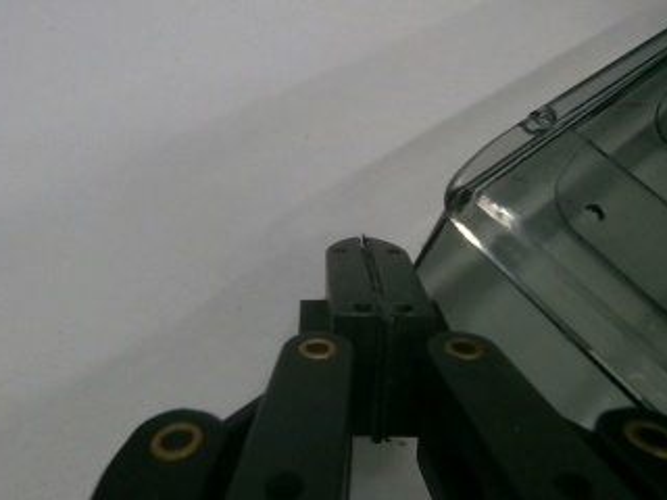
The distance between the lens and the box wall at (603, 219) is 13.3 cm.
The direct distance between the box wall at (603, 219) and point (3, 398) works out to 15.9 cm.
Out of point (390, 332) and point (278, 242), closest to the camera is point (390, 332).
The distance of point (82, 198) from point (390, 332) is about 9.2 cm.
